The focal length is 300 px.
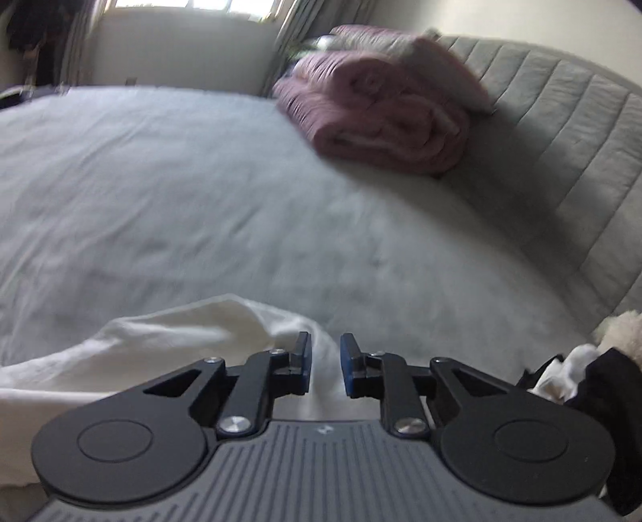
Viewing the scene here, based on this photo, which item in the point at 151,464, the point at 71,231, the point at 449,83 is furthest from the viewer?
the point at 449,83

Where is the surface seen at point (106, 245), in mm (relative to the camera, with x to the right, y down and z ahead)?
(-242, -24, 269)

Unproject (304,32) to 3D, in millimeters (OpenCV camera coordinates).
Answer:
(-126, -1659, 1638)

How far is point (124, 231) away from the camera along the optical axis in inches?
11.65

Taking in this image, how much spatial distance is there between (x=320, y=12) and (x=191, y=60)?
3.295ft

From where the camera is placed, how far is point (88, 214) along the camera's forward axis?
0.961 ft

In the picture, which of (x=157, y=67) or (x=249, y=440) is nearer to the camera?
(x=249, y=440)

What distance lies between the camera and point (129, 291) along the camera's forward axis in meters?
0.241

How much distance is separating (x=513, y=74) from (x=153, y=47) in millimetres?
2250

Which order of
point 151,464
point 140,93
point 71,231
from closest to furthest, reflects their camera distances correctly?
point 151,464 → point 71,231 → point 140,93

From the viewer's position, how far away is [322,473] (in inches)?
1.71

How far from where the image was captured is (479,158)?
80.6 cm

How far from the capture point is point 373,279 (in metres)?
0.376

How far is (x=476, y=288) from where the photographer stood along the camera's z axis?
17.52 inches

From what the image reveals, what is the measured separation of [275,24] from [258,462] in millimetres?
2467

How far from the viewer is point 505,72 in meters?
0.737

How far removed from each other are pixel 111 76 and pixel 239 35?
102.5 centimetres

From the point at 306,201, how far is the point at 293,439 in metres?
0.463

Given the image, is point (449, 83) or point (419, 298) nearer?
point (419, 298)

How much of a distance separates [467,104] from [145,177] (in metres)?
0.896

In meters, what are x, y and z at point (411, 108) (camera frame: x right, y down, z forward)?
(0.252, -0.445, 0.732)

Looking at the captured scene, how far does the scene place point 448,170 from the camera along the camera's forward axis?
0.890 meters
